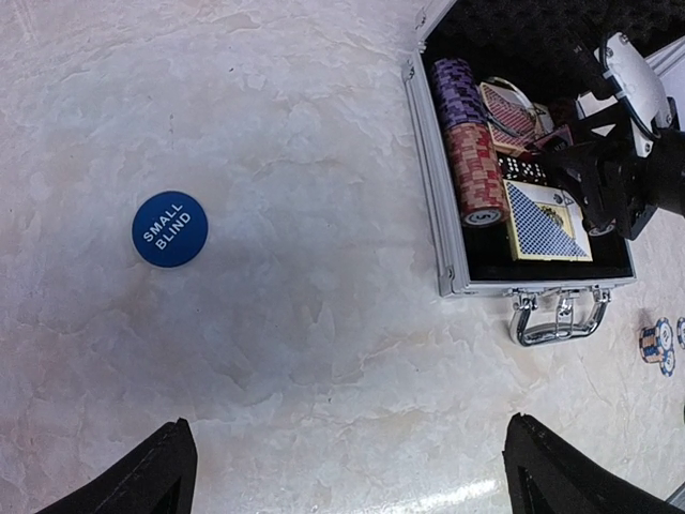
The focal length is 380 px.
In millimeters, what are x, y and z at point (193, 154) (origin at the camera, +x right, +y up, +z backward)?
(-101, 69, -235)

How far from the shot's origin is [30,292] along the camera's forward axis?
0.18m

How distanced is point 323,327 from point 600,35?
0.25 metres

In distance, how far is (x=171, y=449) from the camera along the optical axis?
8.2cm

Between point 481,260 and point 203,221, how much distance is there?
180 mm

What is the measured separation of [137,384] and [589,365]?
1.119 ft

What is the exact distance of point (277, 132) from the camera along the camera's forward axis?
0.844 feet

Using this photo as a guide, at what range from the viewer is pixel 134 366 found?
0.614ft

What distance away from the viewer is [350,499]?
0.20 m

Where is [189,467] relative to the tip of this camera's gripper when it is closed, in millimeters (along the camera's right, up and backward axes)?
(-45, -9, 4)

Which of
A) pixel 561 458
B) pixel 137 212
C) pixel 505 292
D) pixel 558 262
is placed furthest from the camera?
pixel 558 262

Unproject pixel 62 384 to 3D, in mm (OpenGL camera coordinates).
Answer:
(-165, -75, -170)

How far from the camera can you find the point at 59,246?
19.3cm

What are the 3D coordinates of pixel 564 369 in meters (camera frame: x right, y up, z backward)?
(0.179, -0.091, -0.262)

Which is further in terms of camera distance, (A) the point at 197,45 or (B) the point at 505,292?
(A) the point at 197,45

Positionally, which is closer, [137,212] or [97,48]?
[137,212]

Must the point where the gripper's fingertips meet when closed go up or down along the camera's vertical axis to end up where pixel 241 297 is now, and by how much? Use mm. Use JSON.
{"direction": "up", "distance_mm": 27}

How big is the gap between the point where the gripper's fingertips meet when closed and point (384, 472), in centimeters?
13.9

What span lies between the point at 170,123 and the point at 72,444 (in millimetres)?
220

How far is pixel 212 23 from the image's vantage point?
27.6cm

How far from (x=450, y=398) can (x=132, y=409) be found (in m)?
0.20

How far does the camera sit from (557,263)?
0.842ft

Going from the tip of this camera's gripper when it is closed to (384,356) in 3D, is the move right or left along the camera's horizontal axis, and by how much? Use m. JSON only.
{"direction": "right", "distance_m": 0.024}

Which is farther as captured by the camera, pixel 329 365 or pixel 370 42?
pixel 370 42

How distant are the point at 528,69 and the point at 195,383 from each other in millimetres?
381

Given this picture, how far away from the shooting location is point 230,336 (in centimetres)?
20.8

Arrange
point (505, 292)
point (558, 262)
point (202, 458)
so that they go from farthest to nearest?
point (558, 262) → point (505, 292) → point (202, 458)
